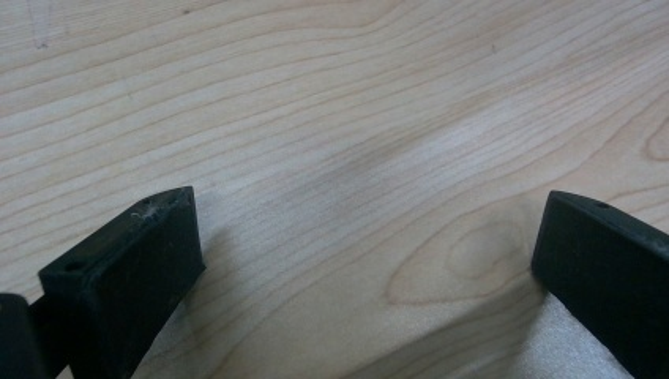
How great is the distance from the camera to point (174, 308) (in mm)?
73

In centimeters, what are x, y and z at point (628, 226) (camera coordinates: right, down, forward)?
(5.6, 0.7, 6.4)

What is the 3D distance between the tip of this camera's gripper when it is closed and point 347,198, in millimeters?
11

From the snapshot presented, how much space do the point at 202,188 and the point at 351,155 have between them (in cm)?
4.7

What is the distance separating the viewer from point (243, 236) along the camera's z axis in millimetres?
98

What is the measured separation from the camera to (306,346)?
0.086m

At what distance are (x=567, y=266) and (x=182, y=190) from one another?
0.090m

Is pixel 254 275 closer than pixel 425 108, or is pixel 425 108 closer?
pixel 254 275

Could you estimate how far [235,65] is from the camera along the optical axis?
12.6 cm

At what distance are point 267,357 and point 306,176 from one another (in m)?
0.052

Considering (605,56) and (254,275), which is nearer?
(254,275)

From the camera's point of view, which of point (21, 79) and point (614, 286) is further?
point (21, 79)

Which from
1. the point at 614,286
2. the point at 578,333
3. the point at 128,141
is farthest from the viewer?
the point at 128,141

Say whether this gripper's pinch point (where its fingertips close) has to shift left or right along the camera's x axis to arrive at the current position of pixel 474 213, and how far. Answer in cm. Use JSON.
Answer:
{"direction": "right", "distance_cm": 3.1}

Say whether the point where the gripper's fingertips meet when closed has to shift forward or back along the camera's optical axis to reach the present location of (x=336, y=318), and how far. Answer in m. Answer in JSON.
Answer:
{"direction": "back", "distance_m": 0.023}

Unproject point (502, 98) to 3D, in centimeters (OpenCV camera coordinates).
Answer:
(6.0, -3.2, 12.0)

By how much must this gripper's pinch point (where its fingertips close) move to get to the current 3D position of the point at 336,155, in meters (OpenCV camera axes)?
(-0.009, -0.017, -0.003)

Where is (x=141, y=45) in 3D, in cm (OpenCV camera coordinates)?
(-7.4, -5.5, 13.0)

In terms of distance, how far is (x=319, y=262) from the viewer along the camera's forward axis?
0.095 m

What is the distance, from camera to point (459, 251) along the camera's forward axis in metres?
0.097

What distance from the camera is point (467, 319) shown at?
8.9 centimetres

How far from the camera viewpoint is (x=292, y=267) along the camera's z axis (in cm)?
9.5

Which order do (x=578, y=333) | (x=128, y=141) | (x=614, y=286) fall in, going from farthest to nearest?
(x=128, y=141) > (x=578, y=333) > (x=614, y=286)

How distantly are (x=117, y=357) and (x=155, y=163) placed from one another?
66 millimetres

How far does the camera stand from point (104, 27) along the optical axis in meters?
0.134
